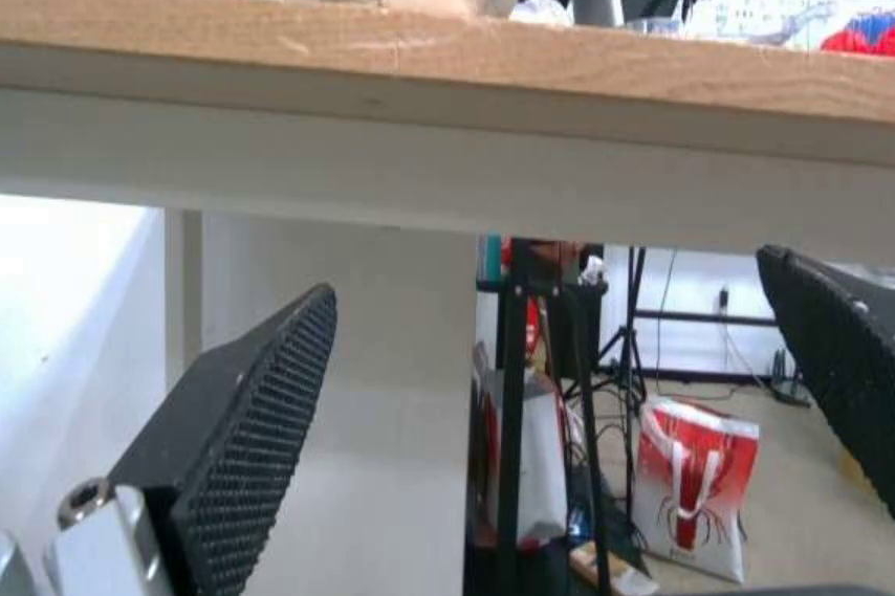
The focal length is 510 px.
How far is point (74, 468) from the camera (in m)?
0.842
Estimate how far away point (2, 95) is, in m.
0.288
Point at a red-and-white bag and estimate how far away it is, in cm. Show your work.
Pixel: (695, 450)
Edges: (636, 483), (744, 494)
Size in the image = √((744 - 636)² + (494 - 483)²) = 109 px
Physical size ≈ 26.4 cm
Depth = focal length · physical size / size in the image = 510 · 26.4 / 109 = 123.5 cm
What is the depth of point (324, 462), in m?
0.858
